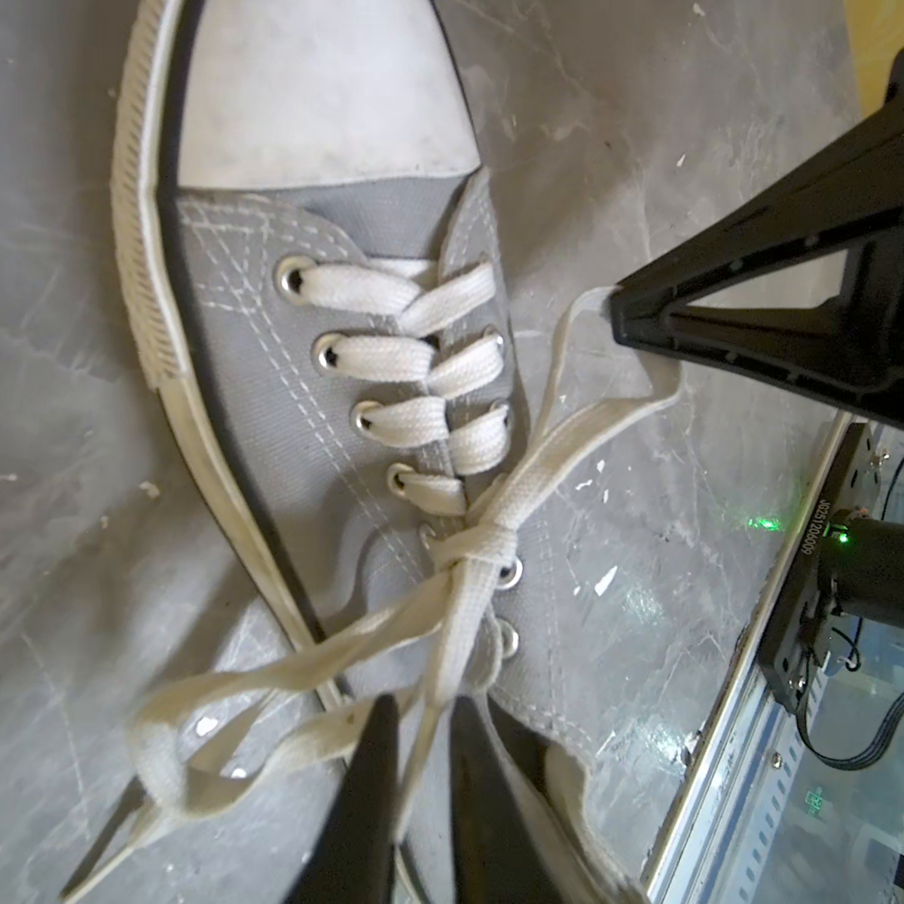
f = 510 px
Q: Would you need to slide right to line up with the grey canvas sneaker near (310,258)? (Y/N)
A: N
Q: Would you need to slide right to line up with the knot near (486,541)? (Y/N)
A: Y
Q: Say whether I should move up or down, in my camera's view, to point at the knot near (486,541). Answer in a sentence.
A: Per the wrist feed, pointing the jaws at the knot near (486,541) needs a move up.
Q: How deep is the knot near (486,541) relative to the fingertips, in the gripper's pointing direction? (Unit: centimetres) Answer in a sentence.
A: The approach-axis offset between the TCP and the knot near (486,541) is 2.2 centimetres.
Q: In the direction the fingers point, how far is the grey canvas sneaker near (310,258) ahead of the jaws? (Unit: centimetres) Answer in a sentence.
A: Looking down the gripper's axis, the fingertips are behind the grey canvas sneaker near (310,258) by 4.3 centimetres.
